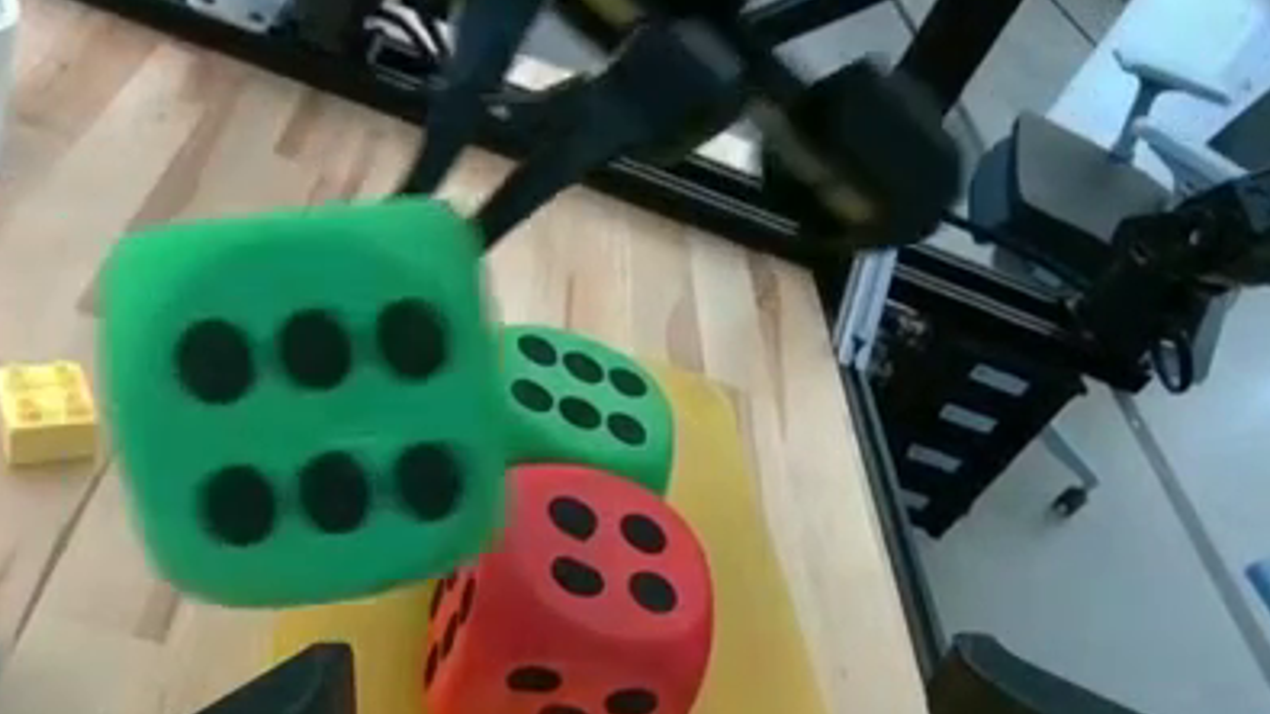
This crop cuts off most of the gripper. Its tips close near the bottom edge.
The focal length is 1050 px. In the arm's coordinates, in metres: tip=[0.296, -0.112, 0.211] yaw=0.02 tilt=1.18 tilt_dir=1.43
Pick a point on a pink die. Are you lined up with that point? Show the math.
Pink die: pixel (573, 625)
Where the gripper would land, going straight down: below the picture
Offset right in the picture ≈ 0.056 m
Offset up in the picture ≈ 0.134 m
Picture right, in the arm's axes = (cos(yaw), sin(yaw)) = (cos(0.02), sin(0.02)) = (1.000, 0.020)
Picture up, in the arm's axes = (-sin(yaw), cos(yaw)) = (-0.020, 1.000)
Move = offset right * picture right + offset up * picture up = 0.056 * (1.000, 0.020) + 0.134 * (-0.020, 1.000) = (0.053, 0.135) m
New position = tip + move = (0.296, -0.112) + (0.053, 0.135) = (0.349, 0.023) m
Length of the move = sqrt(0.053^2 + 0.135^2) = 0.145 m
Lined up (within 0.02 m)? 0.145 >= 0.02, so no
